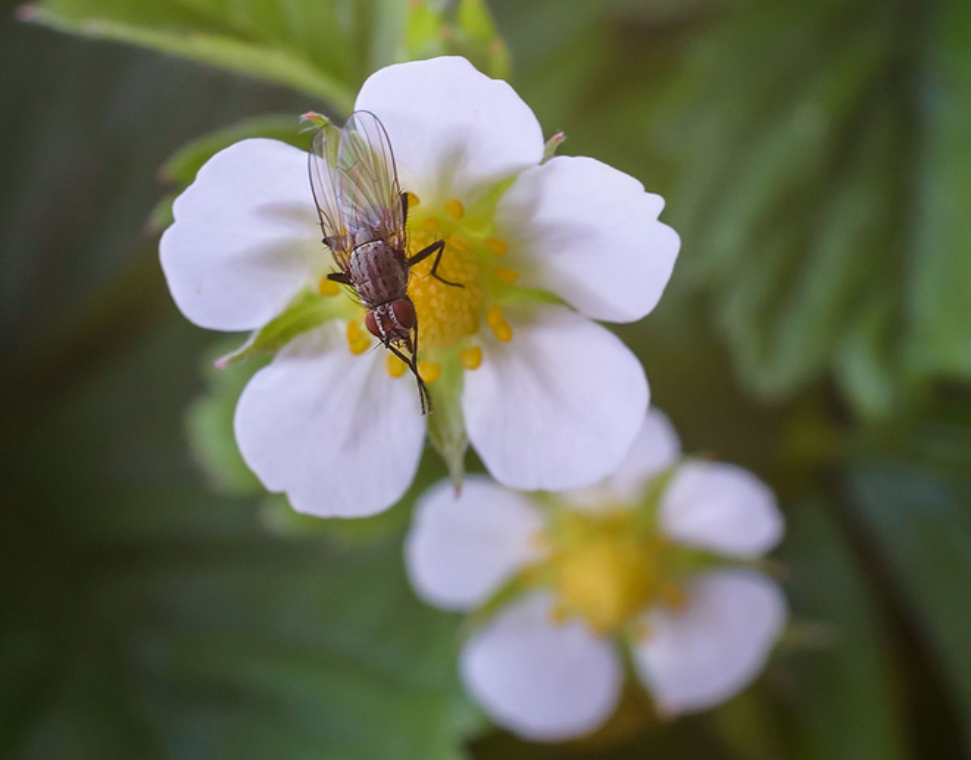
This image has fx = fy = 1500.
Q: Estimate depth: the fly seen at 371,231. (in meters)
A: around 0.046 meters
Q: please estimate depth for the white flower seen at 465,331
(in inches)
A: around 1.8 inches
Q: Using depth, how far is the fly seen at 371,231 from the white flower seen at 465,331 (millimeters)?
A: around 4 millimeters
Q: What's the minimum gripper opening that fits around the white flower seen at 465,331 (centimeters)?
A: around 1.4 centimeters
